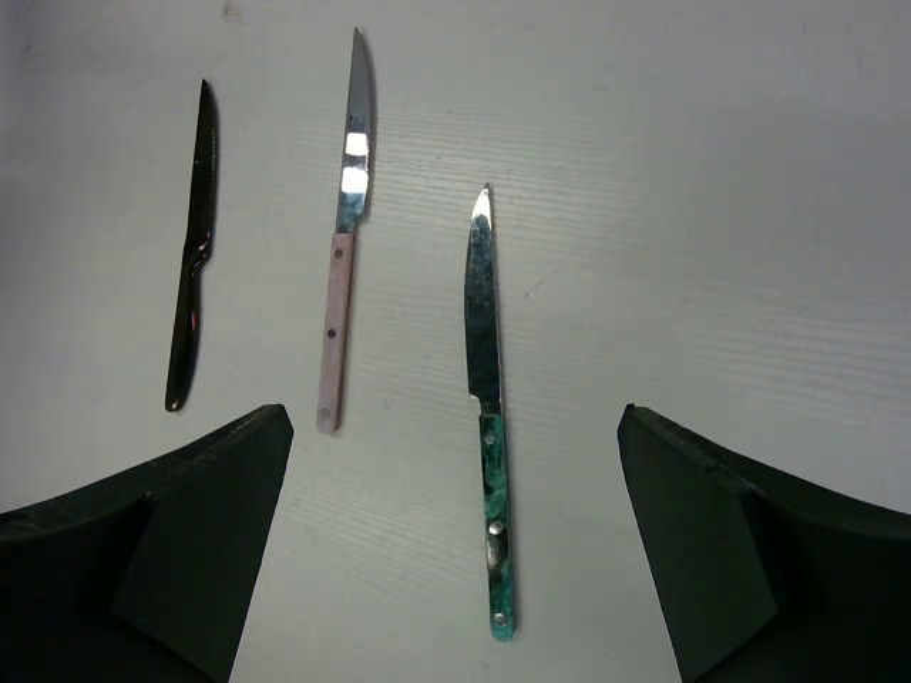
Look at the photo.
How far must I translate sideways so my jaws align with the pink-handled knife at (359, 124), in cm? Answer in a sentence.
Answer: With respect to the gripper tips, the lateral displacement of the pink-handled knife at (359, 124) is 5.4 centimetres to the left.
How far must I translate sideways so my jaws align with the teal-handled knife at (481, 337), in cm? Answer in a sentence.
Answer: With respect to the gripper tips, the lateral displacement of the teal-handled knife at (481, 337) is 1.5 centimetres to the right.
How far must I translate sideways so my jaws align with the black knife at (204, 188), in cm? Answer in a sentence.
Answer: With respect to the gripper tips, the lateral displacement of the black knife at (204, 188) is 16.0 centimetres to the left.
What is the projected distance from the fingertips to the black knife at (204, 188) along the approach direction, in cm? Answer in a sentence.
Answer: The black knife at (204, 188) lies ahead of the gripper tips, along the gripper axis, by 22.5 centimetres.
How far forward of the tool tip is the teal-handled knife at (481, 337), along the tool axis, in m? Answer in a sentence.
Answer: The teal-handled knife at (481, 337) lies ahead of the gripper tips, along the gripper axis, by 0.110 metres.
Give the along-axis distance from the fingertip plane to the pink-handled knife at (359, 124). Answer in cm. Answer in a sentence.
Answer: The approach depth from the fingertips to the pink-handled knife at (359, 124) is about 22.2 centimetres.
